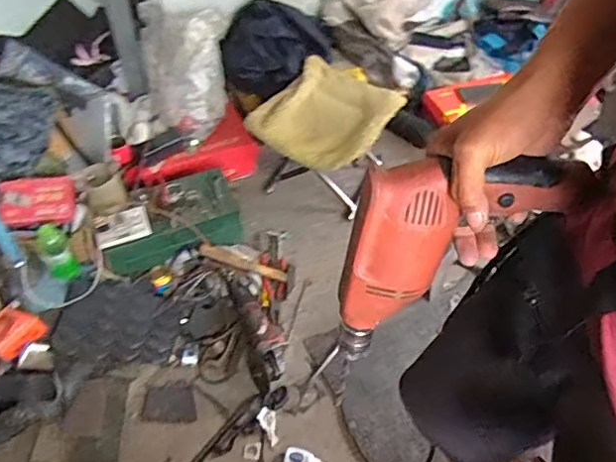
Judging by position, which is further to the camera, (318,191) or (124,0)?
(318,191)

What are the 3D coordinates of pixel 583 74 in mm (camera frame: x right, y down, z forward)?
(191, -108, 385)

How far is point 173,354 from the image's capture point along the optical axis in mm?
1221

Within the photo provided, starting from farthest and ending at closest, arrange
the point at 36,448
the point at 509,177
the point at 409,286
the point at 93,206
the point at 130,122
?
the point at 130,122 → the point at 93,206 → the point at 36,448 → the point at 409,286 → the point at 509,177

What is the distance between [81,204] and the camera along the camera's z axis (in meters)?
1.269

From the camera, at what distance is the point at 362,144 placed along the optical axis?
4.515ft

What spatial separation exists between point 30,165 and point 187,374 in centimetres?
56.6

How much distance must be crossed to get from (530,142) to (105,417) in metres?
1.029

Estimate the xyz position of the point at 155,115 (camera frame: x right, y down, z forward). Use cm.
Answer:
(-39.8, -30.1, 146.7)

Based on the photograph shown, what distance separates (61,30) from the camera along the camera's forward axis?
4.228 ft

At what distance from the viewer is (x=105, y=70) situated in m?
1.421

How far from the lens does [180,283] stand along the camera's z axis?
1304mm

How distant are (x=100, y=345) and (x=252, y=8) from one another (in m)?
0.909

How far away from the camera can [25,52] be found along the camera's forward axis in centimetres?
127.6

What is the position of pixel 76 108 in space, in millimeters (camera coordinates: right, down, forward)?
(-556, -295, 1356)

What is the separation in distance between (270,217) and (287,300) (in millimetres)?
262

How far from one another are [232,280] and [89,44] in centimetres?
66.3

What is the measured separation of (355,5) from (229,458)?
3.923ft

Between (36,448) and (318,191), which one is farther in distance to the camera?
(318,191)

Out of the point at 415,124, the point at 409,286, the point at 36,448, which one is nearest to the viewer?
the point at 409,286

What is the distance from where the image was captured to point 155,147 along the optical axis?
4.749 ft

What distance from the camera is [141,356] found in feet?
3.876
